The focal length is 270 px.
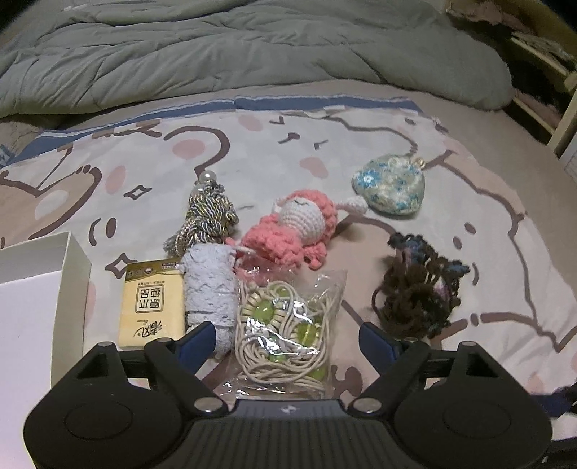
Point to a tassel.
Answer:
[209,213]

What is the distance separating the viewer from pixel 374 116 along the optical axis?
0.409 m

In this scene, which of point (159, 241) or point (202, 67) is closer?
point (159, 241)

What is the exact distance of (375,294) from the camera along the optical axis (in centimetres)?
22.5

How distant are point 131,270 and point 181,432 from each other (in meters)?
0.179

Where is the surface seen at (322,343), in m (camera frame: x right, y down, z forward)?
(0.022, 0.052, 0.169)

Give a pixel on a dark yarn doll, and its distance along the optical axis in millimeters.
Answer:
(418, 285), 185 millimeters

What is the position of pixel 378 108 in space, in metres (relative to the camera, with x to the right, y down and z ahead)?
(0.171, -0.294, 0.430)

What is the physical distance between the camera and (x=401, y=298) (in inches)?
7.29

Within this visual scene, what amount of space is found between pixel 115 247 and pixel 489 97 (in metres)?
1.134

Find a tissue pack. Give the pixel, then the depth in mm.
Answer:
(152, 307), 177 mm

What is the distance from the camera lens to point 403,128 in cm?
40.5

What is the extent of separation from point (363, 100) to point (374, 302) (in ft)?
1.489

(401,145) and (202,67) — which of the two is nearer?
(401,145)

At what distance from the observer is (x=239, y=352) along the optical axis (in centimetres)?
16.0

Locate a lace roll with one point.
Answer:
(211, 289)

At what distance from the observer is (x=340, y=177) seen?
0.318 m

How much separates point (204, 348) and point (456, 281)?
0.204 metres

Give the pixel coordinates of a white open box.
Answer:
(40,299)

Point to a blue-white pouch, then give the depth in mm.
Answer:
(390, 188), 283 mm

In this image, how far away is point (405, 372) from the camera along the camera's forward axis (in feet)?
0.246

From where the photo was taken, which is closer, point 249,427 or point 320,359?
point 249,427

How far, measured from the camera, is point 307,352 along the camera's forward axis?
0.539 ft
